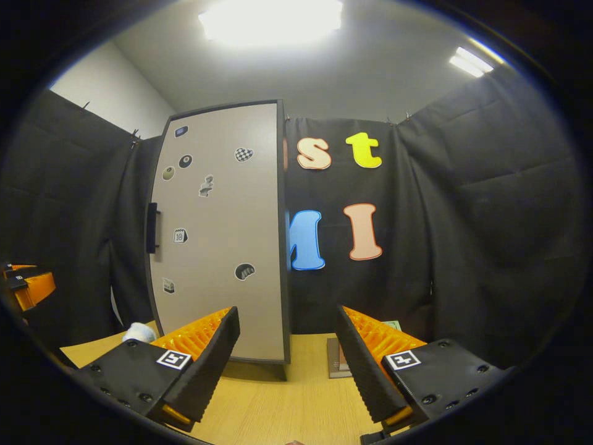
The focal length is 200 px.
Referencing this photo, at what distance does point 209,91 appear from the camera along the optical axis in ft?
5.339

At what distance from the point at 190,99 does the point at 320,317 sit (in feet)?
8.884

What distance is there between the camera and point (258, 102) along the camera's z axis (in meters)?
0.484

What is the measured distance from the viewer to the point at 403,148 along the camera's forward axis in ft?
2.950

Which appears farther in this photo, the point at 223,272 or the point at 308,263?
the point at 308,263

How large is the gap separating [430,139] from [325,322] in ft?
3.692

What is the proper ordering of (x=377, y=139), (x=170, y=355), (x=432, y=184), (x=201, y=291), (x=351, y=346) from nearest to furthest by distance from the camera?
(x=170, y=355)
(x=351, y=346)
(x=201, y=291)
(x=432, y=184)
(x=377, y=139)

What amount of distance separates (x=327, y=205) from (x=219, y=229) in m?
0.623

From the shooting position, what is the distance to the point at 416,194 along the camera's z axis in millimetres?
805

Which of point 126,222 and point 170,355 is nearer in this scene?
point 170,355

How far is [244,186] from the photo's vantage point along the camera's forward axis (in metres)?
0.440

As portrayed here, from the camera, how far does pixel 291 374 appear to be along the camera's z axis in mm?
427

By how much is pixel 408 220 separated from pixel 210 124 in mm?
901

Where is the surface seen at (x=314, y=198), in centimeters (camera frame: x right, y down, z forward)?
(9.0, -13.3, 95.9)

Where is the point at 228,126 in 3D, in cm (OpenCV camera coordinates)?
(-18.7, -30.9, 47.2)

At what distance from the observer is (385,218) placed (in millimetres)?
910

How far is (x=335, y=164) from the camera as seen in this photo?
99.3 cm

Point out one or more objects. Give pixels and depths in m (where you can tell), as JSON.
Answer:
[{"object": "handle", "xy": [151, 228], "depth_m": 0.400}, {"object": "table", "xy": [275, 408]}, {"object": "door", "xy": [222, 235], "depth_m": 0.428}]
